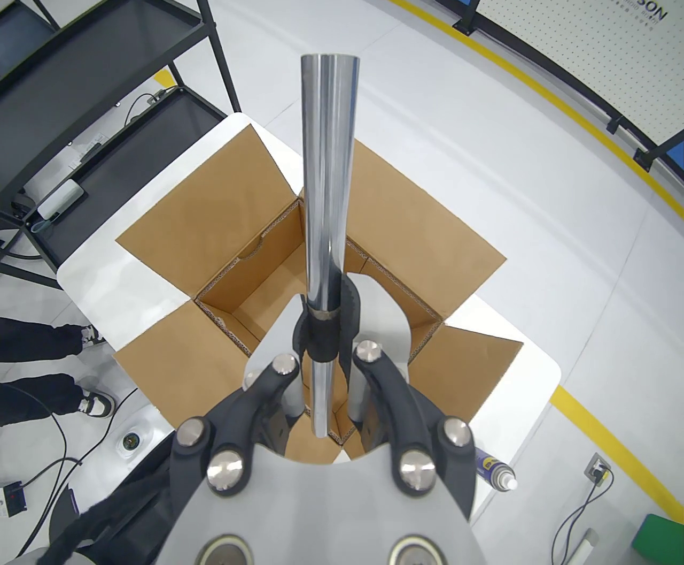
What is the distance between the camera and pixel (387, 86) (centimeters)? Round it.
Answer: The depth is 148 cm.
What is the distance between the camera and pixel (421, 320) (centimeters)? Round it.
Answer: The depth is 43 cm.
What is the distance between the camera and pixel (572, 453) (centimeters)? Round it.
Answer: The depth is 105 cm.
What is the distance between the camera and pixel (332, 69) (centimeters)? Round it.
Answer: The depth is 7 cm.
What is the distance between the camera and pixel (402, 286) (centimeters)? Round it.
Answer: The depth is 40 cm.
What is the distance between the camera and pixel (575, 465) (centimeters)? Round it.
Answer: The depth is 104 cm.
